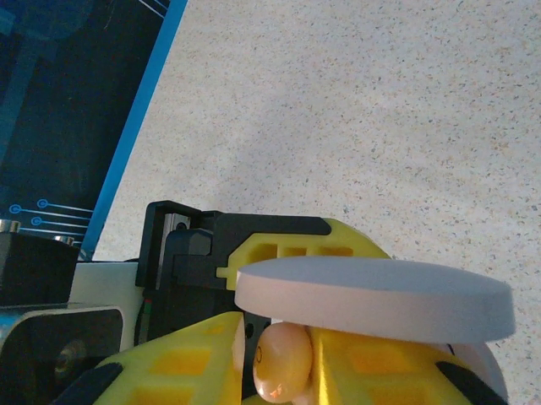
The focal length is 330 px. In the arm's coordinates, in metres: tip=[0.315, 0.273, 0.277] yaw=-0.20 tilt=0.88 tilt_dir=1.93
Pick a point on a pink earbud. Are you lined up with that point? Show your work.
Pink earbud: pixel (281, 361)
Going straight down, the gripper lands at: (276, 328)
Offset right in the picture ≈ 0.006 m
Offset up in the picture ≈ -0.007 m
Picture right, in the arm's axes = (cos(yaw), sin(yaw)) = (cos(-0.20), sin(-0.20)) = (0.980, -0.199)
Picture up, in the arm's axes = (-sin(yaw), cos(yaw)) = (0.199, 0.980)
Move = offset right × picture right + offset up × picture up = 0.006 × (0.980, -0.199) + (-0.007) × (0.199, 0.980) = (0.004, -0.008) m
New position = tip + move = (0.315, 0.273) + (0.004, -0.008) = (0.319, 0.265) m
Distance to move = √(0.004² + (-0.008)²) = 0.009 m
Lined up (within 0.02 m)? 0.009 < 0.02, so yes
